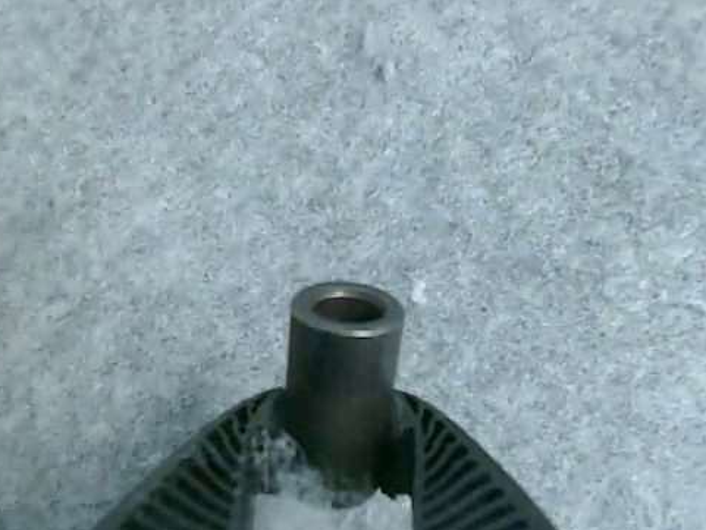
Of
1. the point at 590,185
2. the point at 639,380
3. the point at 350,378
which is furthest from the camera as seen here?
the point at 590,185

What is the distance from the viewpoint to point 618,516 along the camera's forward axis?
17.9 centimetres

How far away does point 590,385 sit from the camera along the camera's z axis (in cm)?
19.1

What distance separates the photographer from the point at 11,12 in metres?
0.265

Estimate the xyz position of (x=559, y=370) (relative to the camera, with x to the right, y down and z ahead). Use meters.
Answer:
(0.061, 0.031, 0.194)

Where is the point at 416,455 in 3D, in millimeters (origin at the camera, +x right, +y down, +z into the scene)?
(10, 30, 105)

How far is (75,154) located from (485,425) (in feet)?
0.553

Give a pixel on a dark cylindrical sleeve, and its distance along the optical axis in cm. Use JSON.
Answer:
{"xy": [345, 376], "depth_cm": 10.6}

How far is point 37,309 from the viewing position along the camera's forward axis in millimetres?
222

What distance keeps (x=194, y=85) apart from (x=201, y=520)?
186 mm

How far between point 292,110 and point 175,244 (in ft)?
0.203

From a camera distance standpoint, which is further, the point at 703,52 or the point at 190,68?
the point at 190,68

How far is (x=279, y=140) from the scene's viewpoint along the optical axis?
23.1 centimetres

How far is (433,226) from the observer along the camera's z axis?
21.4 centimetres

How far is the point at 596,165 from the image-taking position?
213 millimetres

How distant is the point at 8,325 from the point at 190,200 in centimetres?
7.2

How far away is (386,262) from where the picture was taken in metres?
0.212

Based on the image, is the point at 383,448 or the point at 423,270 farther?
the point at 423,270
